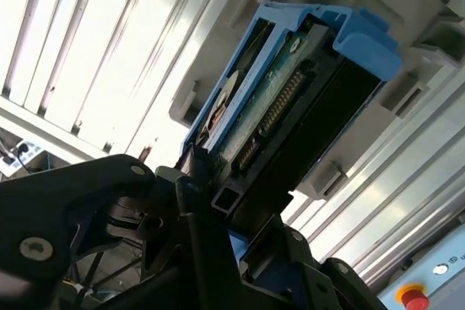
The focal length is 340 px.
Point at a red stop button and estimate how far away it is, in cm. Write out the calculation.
Location: (414, 300)
Endpoints: (404, 306), (424, 296)
Span in the image = sqrt((424 - 404)^2 + (306 - 296)^2) = 22 px
Real span: about 2.8 cm
Depth = focal length * real span / span in the image = 340 * 2.8 / 22 = 43.3 cm
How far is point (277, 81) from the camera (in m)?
0.118
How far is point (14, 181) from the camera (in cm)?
8.1
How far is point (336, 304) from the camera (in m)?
0.092
